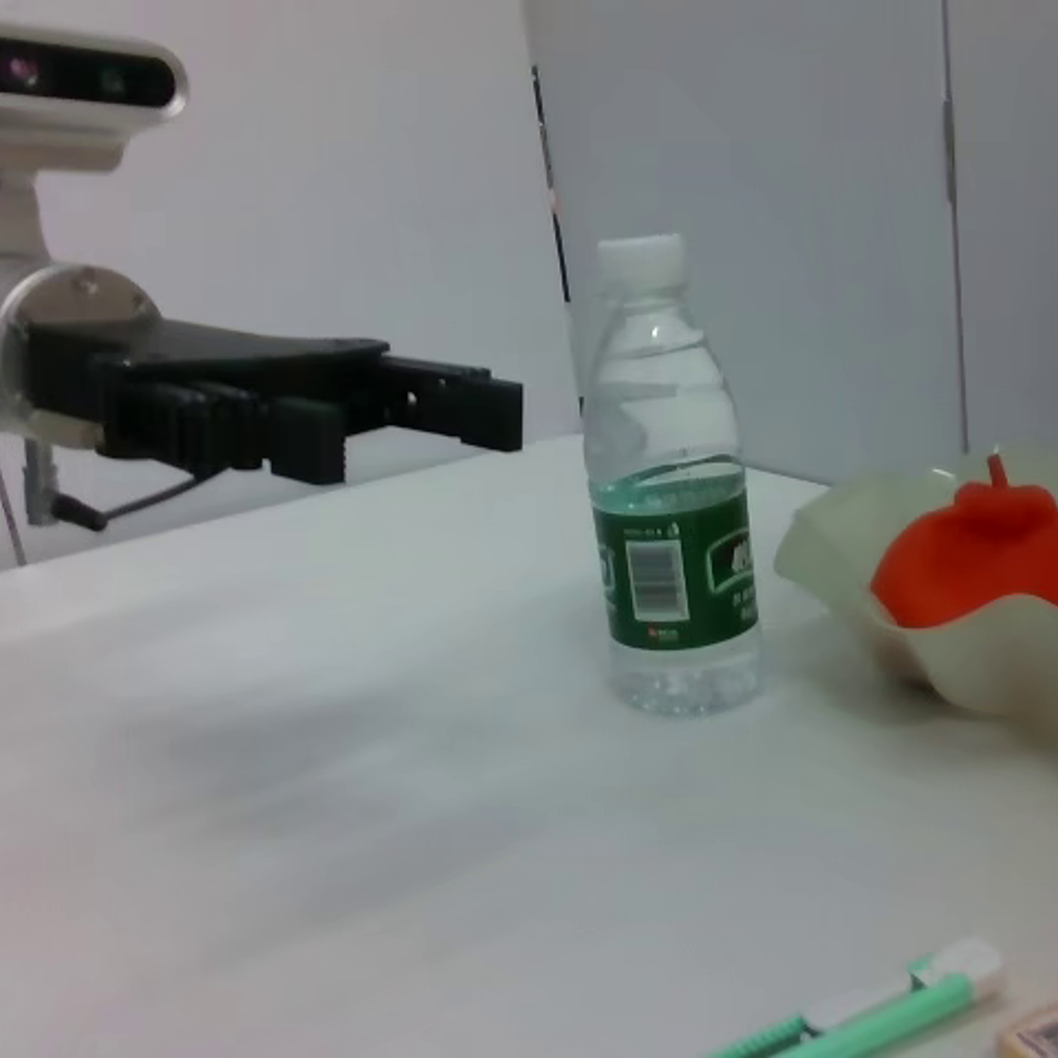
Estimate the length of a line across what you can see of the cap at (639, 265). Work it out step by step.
Real span ≈ 3.0 cm
Opposite edges: (600, 269), (683, 261)
Span in pixels = √((683 − 600)² + (269 − 261)²) = 83 px
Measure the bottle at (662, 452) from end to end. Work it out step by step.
Real span ≈ 17.6 cm
Opposite edges: (637, 240), (695, 715)
Span in pixels = √((695 − 637)² + (715 − 240)²) = 479 px
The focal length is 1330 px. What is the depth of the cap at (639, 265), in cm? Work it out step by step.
Depth = focal length × real span ÷ span in pixels = 1330 × 3.0 ÷ 83 = 48.1 cm
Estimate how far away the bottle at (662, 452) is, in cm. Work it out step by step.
Depth = focal length × real span ÷ span in pixels = 1330 × 17.6 ÷ 479 = 48.9 cm
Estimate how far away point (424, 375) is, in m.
0.346
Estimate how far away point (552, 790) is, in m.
0.464
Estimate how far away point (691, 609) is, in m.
0.490
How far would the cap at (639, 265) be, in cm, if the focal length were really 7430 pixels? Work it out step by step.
Depth = focal length × real span ÷ span in pixels = 7430 × 3.0 ÷ 83 = 268.6 cm
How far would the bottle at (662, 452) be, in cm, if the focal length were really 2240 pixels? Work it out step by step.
Depth = focal length × real span ÷ span in pixels = 2240 × 17.6 ÷ 479 = 82.3 cm
